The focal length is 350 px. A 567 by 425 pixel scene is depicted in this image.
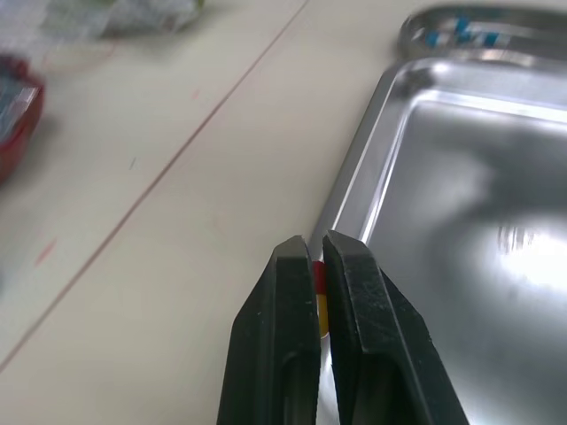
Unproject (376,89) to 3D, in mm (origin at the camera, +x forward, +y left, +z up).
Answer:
(282, -73, 102)

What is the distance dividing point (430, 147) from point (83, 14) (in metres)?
0.356

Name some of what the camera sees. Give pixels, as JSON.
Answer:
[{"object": "red-yellow capsule", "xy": [319, 295]}]

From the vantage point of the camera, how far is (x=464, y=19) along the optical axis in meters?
0.358

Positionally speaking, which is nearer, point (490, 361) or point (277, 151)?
point (490, 361)

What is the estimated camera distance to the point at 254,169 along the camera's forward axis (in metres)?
0.254

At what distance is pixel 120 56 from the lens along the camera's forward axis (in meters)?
0.392

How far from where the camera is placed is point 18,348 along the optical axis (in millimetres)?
187

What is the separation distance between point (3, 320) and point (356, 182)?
0.222 m

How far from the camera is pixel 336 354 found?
7.0cm

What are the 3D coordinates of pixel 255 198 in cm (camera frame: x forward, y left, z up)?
(23.6, 2.0, 1.1)

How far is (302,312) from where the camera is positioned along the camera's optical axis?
63 mm

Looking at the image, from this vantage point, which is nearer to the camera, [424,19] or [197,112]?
[197,112]

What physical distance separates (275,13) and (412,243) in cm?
35.5

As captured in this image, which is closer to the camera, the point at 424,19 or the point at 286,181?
the point at 286,181

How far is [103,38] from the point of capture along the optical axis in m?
0.357

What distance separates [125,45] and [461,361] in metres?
0.456

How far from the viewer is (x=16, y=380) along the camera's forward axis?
0.579 ft
